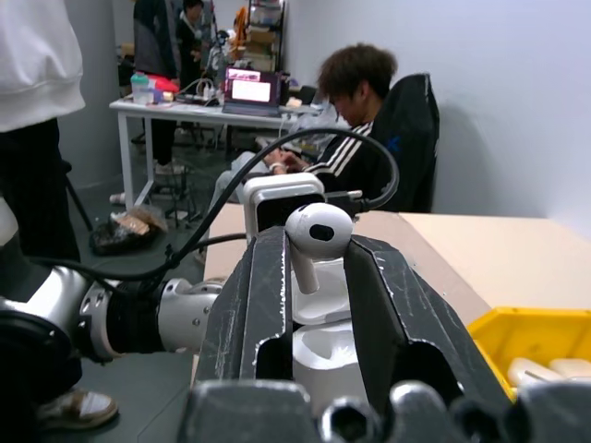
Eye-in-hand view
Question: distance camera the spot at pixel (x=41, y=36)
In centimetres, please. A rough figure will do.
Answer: 65

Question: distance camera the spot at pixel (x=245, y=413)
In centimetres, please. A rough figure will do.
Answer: 4

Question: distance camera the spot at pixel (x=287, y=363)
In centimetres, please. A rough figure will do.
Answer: 6

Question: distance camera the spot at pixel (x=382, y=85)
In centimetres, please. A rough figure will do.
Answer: 118

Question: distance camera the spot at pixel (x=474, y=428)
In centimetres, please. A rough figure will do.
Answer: 5

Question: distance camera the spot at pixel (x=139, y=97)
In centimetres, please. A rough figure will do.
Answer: 180

